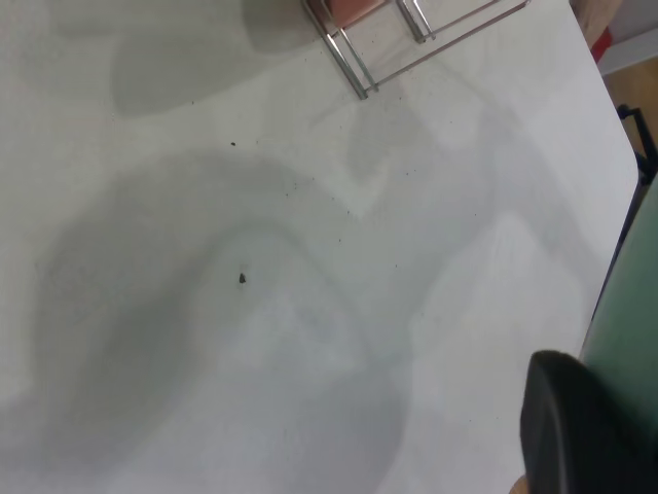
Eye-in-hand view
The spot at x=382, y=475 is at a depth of 33.9 cm.
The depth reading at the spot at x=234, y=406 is 28.2 cm.
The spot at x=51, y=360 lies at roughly 23.1 cm from the camera.
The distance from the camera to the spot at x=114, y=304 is 25.1 cm.
